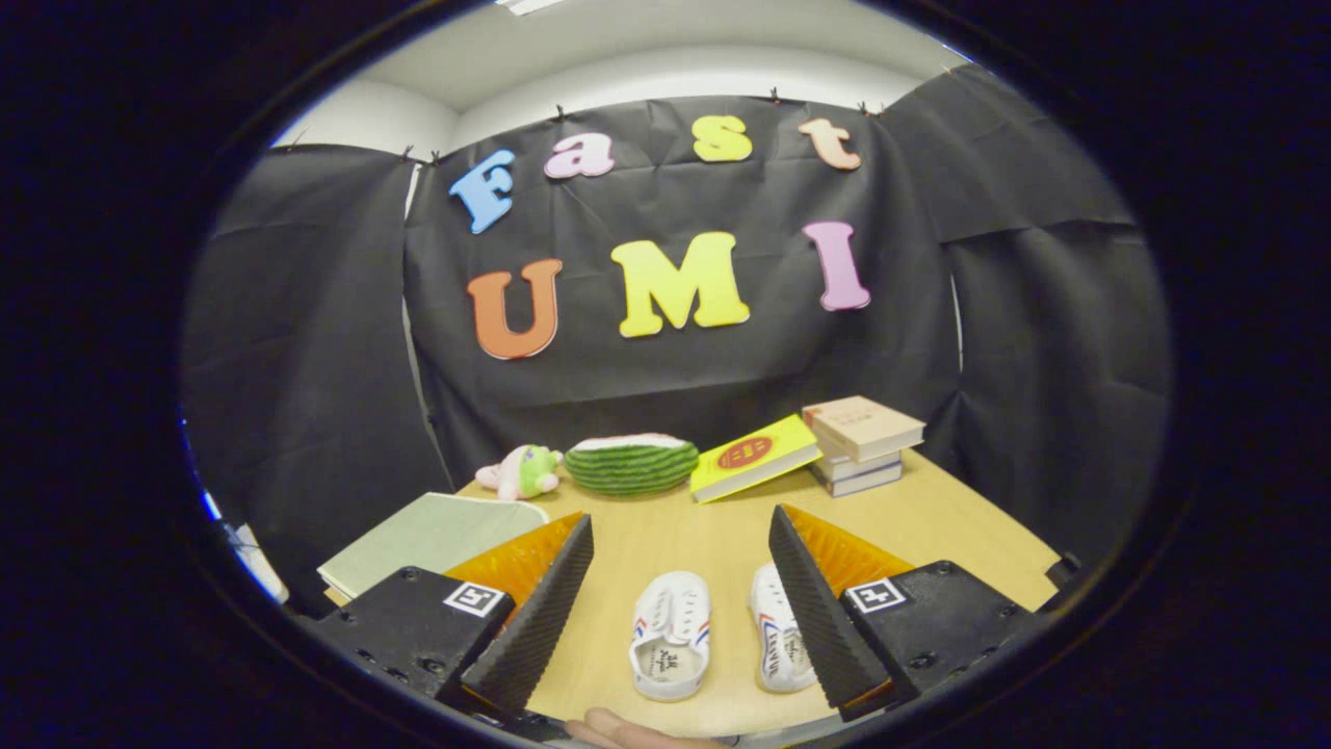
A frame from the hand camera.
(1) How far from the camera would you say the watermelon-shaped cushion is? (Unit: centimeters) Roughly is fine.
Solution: 66 cm from the camera.
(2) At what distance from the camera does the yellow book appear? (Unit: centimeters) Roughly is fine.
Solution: 66 cm or so.
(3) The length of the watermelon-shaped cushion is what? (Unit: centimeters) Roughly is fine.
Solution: 29 cm.
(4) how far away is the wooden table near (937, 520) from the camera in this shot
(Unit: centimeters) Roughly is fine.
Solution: About 37 cm from the camera.
